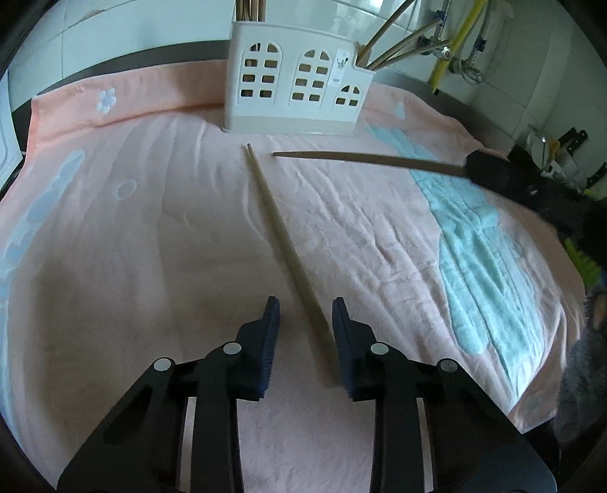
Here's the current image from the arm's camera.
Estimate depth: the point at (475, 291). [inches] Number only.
6.8

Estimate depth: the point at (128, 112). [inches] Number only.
9.5

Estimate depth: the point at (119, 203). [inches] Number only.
6.0

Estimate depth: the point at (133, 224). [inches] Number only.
5.6

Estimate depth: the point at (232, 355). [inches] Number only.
2.9

